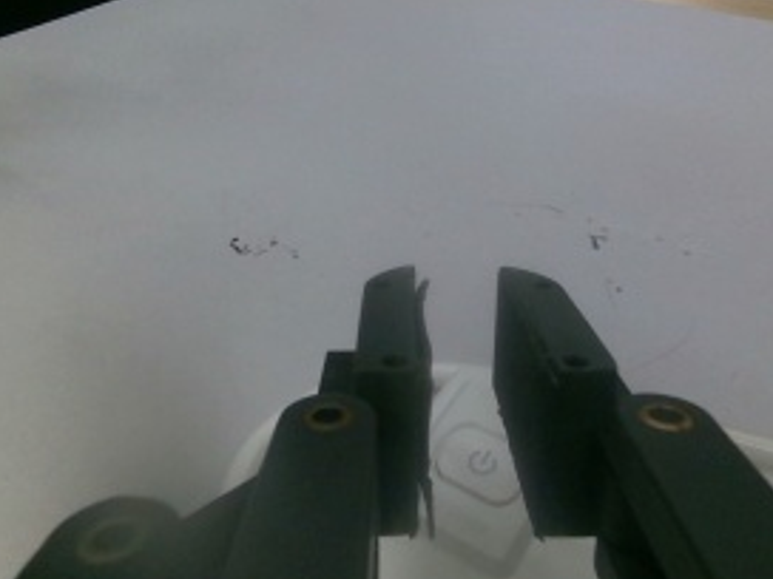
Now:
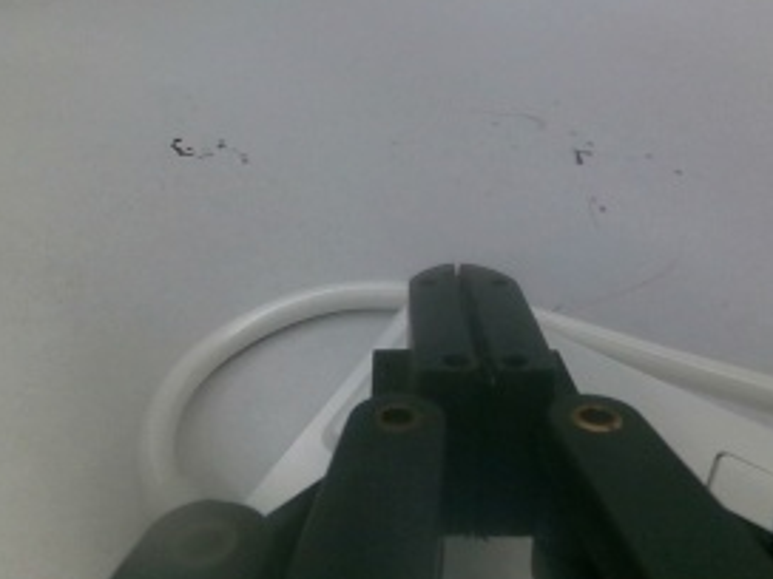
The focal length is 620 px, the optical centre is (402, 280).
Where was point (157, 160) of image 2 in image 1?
[219, 258]
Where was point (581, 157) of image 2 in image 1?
[597, 242]
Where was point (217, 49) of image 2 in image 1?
[265, 155]
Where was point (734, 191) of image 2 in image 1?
[739, 269]
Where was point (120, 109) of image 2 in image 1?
[183, 213]
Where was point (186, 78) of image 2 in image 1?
[239, 182]
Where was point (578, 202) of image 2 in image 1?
[596, 285]
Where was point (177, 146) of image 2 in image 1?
[235, 244]
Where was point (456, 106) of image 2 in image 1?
[481, 199]
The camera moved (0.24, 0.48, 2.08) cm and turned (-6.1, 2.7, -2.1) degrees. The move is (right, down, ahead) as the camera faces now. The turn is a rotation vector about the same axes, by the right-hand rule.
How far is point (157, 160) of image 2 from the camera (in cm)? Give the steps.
Same point in image 1: (219, 258)
Lens distortion: small
Without the rotation = (219, 258) rotated by (6.1, -2.7, 2.1) degrees = (187, 183)
Parallax in x = 187 - 157 = 30 px
Pixels from centre = 187 - 402 = -215 px
Depth = (focal length * move right - pixels from centre * move ahead) / parallax = (620 * 0.24 - (-215) * 2.08) / 30 = (148.8 - (-447.2)) / 30 = 596 / 30 = 19.9 cm
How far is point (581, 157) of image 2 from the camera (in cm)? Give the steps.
Same point in image 1: (597, 242)
Lens distortion: small
Without the rotation = (597, 242) rotated by (6.1, -2.7, 2.1) degrees = (570, 183)
Parallax in y = 183 - 157 = 26 px
Pixels from centre = 183 - 280 = -97 px
Depth = (focal length * move down - pixels from centre * move ahead) / parallax = (620 * 0.48 - (-97) * 2.08) / 26 = (297.6 - (-201.76)) / 26 = 499.36 / 26 = 19.2 cm
